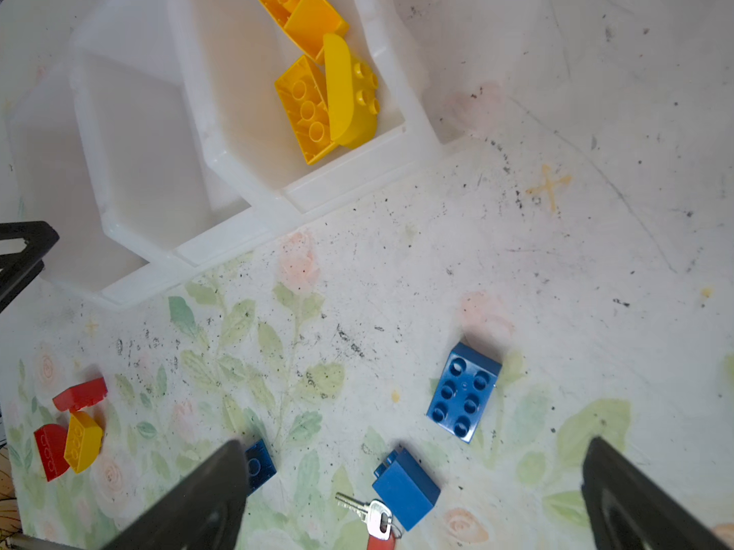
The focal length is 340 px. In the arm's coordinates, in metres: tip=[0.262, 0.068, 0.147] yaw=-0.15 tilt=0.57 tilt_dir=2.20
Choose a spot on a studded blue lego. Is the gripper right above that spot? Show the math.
Studded blue lego: at (262, 470)
Where the gripper would land: (503, 329)
Offset right in the image ≈ -0.203 m
Offset up in the image ≈ -0.140 m
Image right, in the arm's axes = (cos(yaw), sin(yaw)) = (cos(-0.15), sin(-0.15)) = (0.989, -0.149)
Image up, in the arm's axes = (-sin(yaw), cos(yaw)) = (0.149, 0.989)
Move = offset right * image right + offset up * image up = -0.203 * (0.989, -0.149) + (-0.140) * (0.149, 0.989) = (-0.222, -0.108) m
New position = tip + move = (0.262, 0.068) + (-0.222, -0.108) = (0.040, -0.040) m
Length of the move = sqrt((-0.222)^2 + (-0.108)^2) = 0.247 m
Lined up (within 0.02 m)? 0.247 >= 0.02, so no
